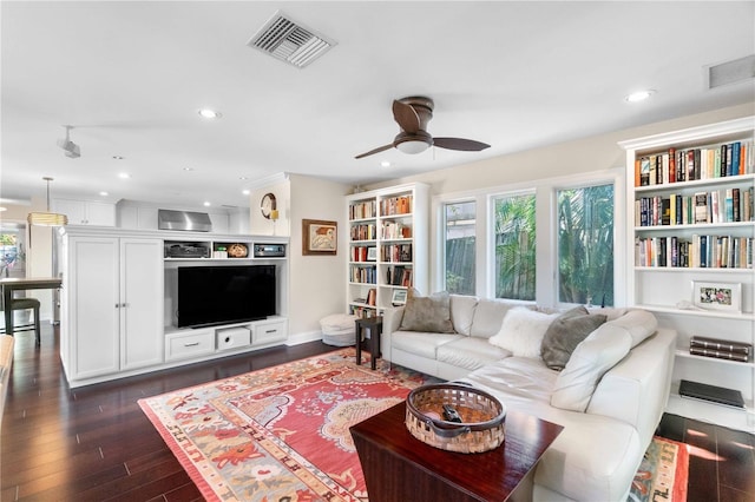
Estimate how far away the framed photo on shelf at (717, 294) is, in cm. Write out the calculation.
Edge pixels: (692, 295), (741, 297)
Physical span ≈ 38.8 cm
Span in pixels = √((741 - 692)² + (297 - 295)²) = 49 px
Focal length ≈ 350 px
Distance = focal length · physical span / span in pixels = 350 · 38.8 / 49 = 277.1 cm
